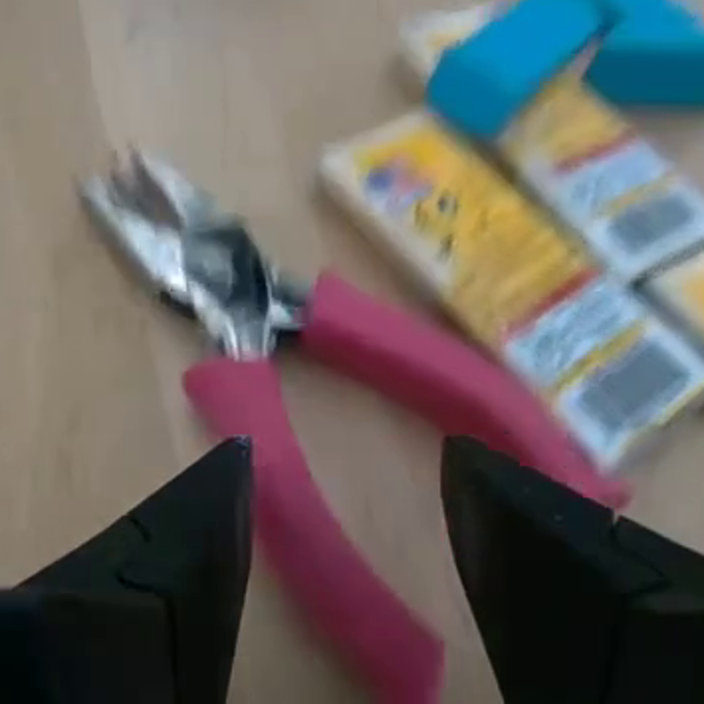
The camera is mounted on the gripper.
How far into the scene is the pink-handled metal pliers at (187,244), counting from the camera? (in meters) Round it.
Around 0.15 m.
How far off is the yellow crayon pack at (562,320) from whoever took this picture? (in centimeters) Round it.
Its depth is about 14 cm.
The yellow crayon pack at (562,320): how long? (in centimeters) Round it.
My estimate is 9 cm.
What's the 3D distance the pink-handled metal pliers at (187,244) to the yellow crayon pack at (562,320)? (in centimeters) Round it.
About 8 cm, straight-line.
